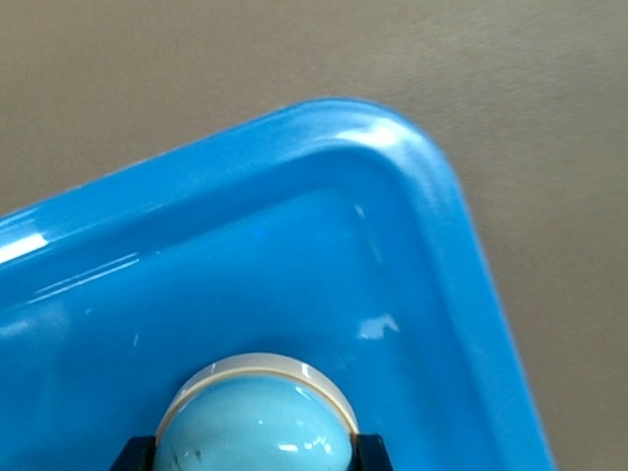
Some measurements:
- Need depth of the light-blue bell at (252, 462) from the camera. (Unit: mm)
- about 124 mm
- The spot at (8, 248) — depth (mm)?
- about 136 mm
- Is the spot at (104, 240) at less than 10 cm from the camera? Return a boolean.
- false
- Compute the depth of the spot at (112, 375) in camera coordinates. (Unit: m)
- about 0.174 m
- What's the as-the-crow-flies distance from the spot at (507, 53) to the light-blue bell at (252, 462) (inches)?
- about 5.9 in
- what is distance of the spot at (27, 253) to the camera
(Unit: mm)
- about 137 mm
